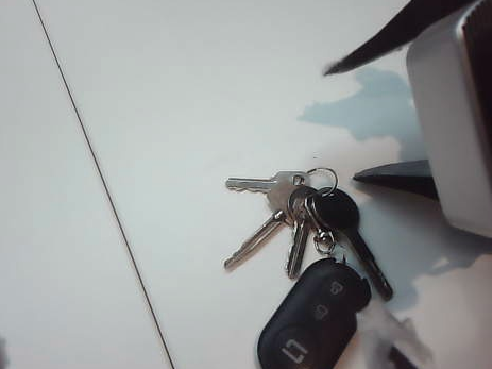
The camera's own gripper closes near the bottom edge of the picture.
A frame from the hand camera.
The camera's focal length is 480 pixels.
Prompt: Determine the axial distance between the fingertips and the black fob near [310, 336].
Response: 9.2 cm

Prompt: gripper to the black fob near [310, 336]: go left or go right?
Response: right

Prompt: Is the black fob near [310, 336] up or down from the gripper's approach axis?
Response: down

